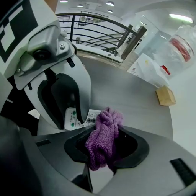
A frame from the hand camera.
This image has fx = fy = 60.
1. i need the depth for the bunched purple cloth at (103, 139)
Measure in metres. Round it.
0.06m
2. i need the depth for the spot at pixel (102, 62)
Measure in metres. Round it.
0.25m
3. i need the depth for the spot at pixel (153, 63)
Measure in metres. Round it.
0.26m
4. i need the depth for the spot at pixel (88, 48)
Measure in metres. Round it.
1.29m
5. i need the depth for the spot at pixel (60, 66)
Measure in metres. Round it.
0.06m
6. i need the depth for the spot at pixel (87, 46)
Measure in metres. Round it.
1.30m
